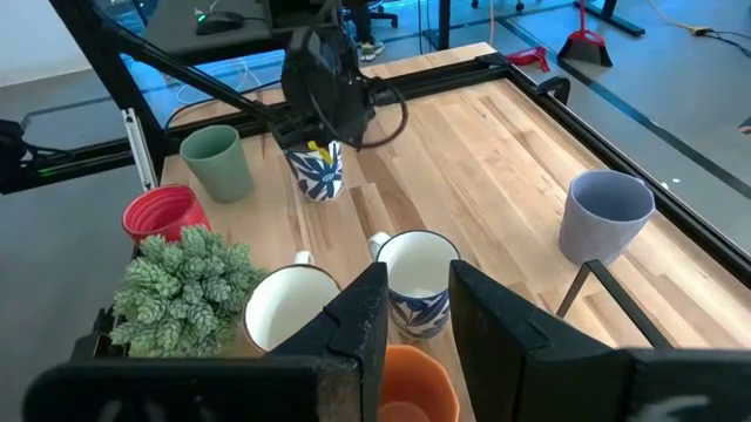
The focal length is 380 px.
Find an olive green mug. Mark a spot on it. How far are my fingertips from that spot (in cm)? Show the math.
Where the fingertips would meet: pixel (419, 276), depth: about 10.9 cm
Olive green mug: pixel (230, 183), depth: about 59.7 cm
Forward = object depth - fingertip depth = 59.7 - 10.9 = 48.8 cm
Right of the fingertips: about -24.9 cm
Down from the fingertips: about -6.3 cm
Straight-line distance = sqrt(forward^2 + right^2 + down^2) = sqrt(48.8^2 + (-24.9)^2 + (-6.3)^2) = 55.1 cm
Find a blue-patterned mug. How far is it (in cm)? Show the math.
Position in the image: (418, 252)
Opposite edges: (407, 233), (440, 330)
Apparent size = sqrt((440 - 407)^2 + (330 - 233)^2) = 102 px
Physical size: about 11.2 cm
Depth = focal length * physical size / apparent size = 380 * 11.2 / 102 = 41.7 cm
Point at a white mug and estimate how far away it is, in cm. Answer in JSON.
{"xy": [298, 288], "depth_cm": 38.1}
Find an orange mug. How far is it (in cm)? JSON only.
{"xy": [418, 396], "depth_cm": 32.9}
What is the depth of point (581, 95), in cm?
236.4
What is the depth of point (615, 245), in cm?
44.1
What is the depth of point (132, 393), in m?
0.036
